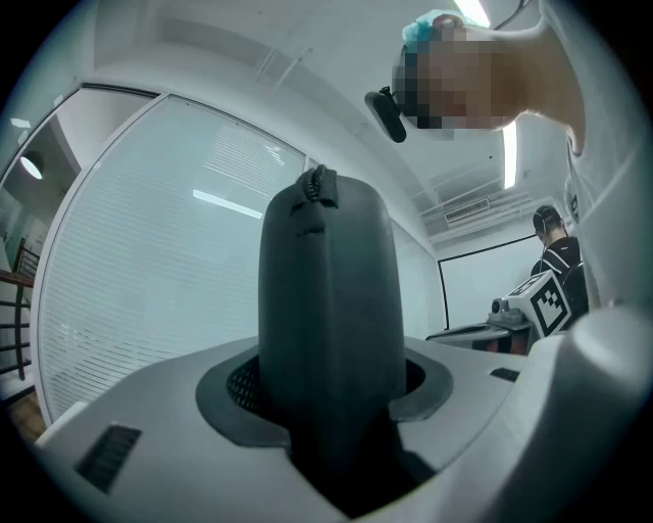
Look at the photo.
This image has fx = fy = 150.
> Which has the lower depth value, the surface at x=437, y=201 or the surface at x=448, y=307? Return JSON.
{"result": "surface at x=448, y=307"}
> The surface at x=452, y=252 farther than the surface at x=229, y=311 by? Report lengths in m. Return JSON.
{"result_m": 2.362}
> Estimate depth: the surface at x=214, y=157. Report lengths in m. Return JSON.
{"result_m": 0.604}
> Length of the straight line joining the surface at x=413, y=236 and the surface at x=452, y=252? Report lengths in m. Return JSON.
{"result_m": 1.551}
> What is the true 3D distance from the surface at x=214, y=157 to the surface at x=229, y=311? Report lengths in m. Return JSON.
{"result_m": 0.752}
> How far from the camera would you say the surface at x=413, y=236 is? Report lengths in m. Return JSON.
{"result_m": 2.294}
